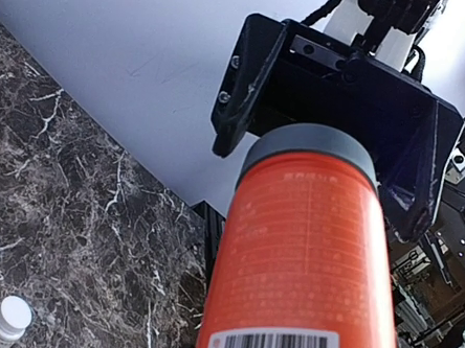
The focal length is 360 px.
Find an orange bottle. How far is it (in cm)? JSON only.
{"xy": [297, 344], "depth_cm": 6.3}
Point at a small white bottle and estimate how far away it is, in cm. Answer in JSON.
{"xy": [4, 324], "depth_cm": 20.0}
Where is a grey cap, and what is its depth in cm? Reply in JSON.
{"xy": [316, 138], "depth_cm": 11.6}
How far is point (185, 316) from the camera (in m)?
0.496
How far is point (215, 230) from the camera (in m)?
0.785
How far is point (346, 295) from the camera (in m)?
0.074
